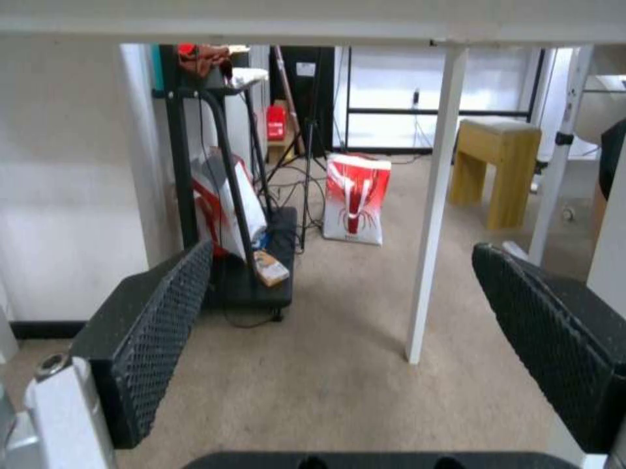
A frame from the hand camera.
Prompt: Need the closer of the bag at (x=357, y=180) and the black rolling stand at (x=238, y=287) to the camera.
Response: The black rolling stand sits closer.

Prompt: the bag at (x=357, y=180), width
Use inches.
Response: Probably around 10.4 inches.

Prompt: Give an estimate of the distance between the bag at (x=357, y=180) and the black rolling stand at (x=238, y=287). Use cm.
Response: Best guess: 66.9 centimetres.

